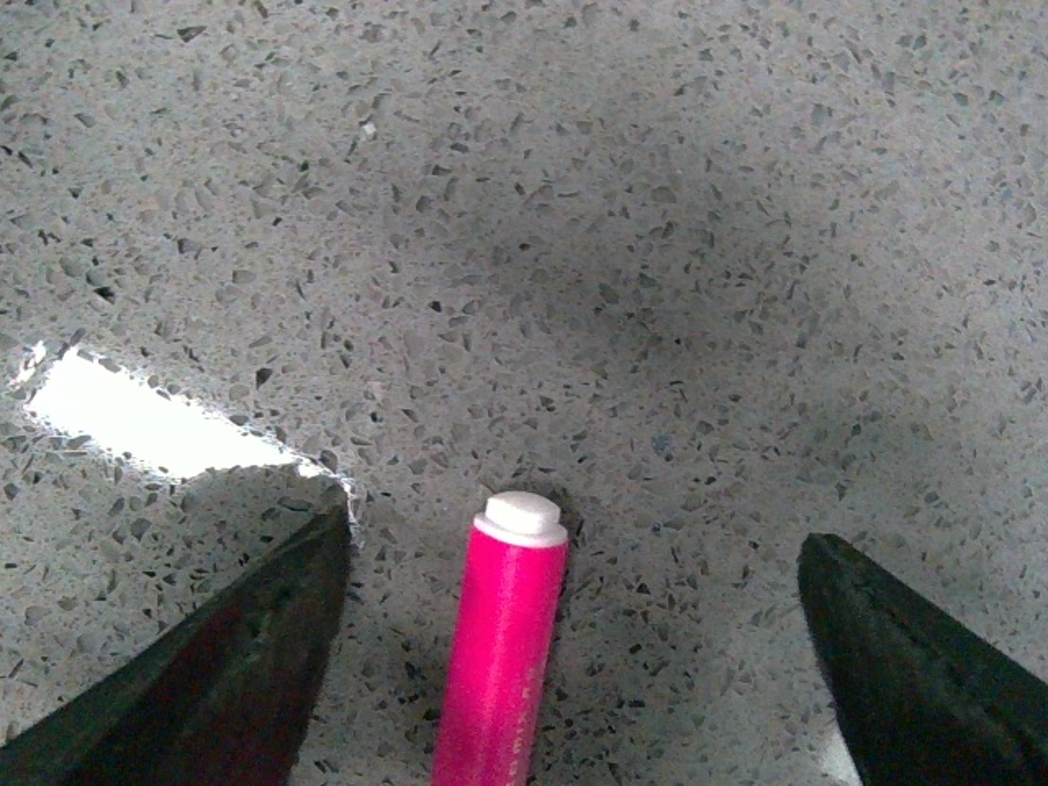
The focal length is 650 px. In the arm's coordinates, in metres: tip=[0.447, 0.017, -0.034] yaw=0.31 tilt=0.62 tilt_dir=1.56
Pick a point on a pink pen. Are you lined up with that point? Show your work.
Pink pen: at (503, 647)
Going straight down, the gripper lands at: (575, 547)
Offset right in the image ≈ -0.011 m
Offset up in the image ≈ -0.014 m
Image right, in the arm's axes = (cos(yaw), sin(yaw)) = (cos(0.31), sin(0.31)) = (0.952, 0.305)
Image up, in the arm's axes = (-sin(yaw), cos(yaw)) = (-0.305, 0.952)
Move = offset right · image right + offset up · image up = -0.011 · (0.952, 0.305) + (-0.014) · (-0.305, 0.952) = (-0.006, -0.017) m
New position = tip + move = (0.447, 0.017) + (-0.006, -0.017) = (0.441, 0.000) m
Distance to move = √((-0.006)² + (-0.017)²) = 0.018 m
Lined up (within 0.02 m)? 0.018 < 0.02, so yes
